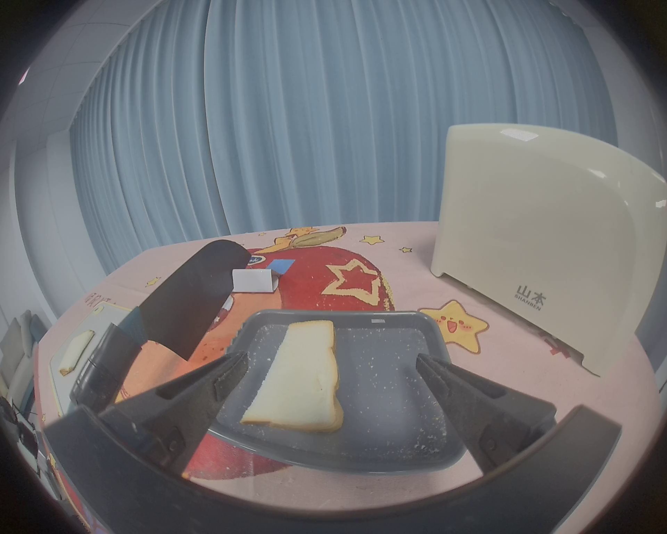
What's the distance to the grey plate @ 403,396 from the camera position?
about 8.8 cm

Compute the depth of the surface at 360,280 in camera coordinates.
about 20.8 cm

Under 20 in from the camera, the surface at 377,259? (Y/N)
Y

